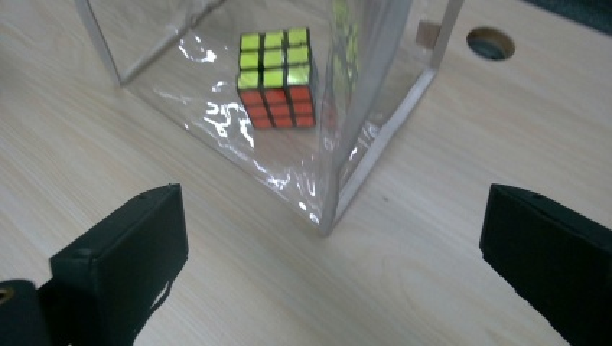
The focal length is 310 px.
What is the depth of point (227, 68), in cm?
31.1
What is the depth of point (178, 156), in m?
0.27
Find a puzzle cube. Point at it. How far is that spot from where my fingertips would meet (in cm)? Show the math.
Where the fingertips would meet: pixel (330, 191), depth ≈ 11.2 cm
Puzzle cube: pixel (277, 65), depth ≈ 25.2 cm
Ahead = object depth - fingertip depth = 25.2 - 11.2 = 14.0 cm
Right of the fingertips ≈ -3.1 cm
Down from the fingertips ≈ -9.3 cm
Total distance = √(ahead² + right² + down²) = √(14.0² + (-3.1)² + (-9.3)²) = 17.1 cm
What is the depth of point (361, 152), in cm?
27.1
